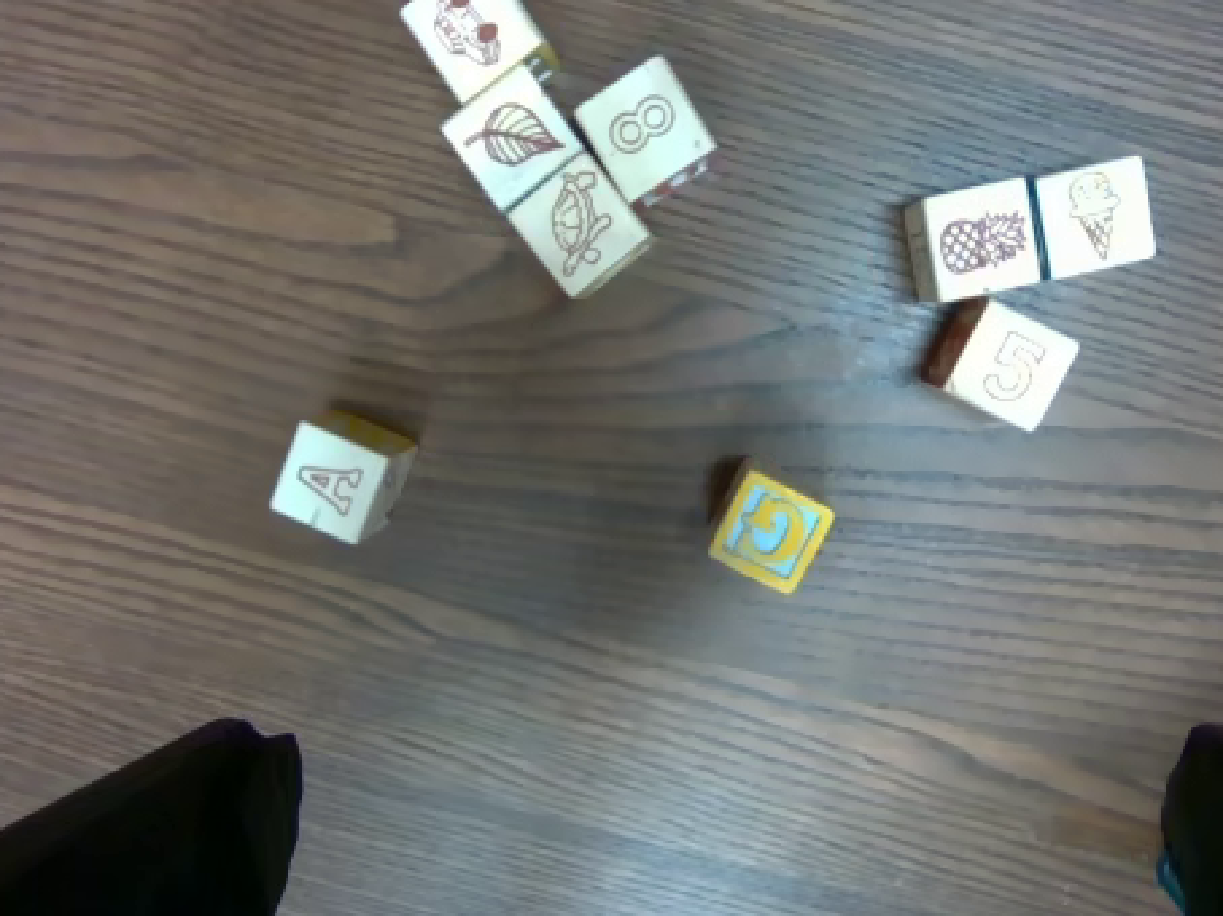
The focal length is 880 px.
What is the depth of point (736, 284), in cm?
28.3
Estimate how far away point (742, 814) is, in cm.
31.5
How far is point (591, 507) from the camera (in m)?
0.297
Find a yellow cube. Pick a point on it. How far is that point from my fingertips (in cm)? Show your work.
Where the fingertips would meet: pixel (690, 776), depth ~ 9.5 cm
Yellow cube: pixel (777, 521), depth ~ 26.5 cm
Ahead = object depth - fingertip depth = 26.5 - 9.5 = 17.0 cm
Right of the fingertips ~ 2.5 cm
Down from the fingertips ~ -1.7 cm
Total distance = sqrt(ahead**2 + right**2 + down**2) = sqrt(17.0**2 + 2.5**2 + (-1.7)**2) = 17.3 cm
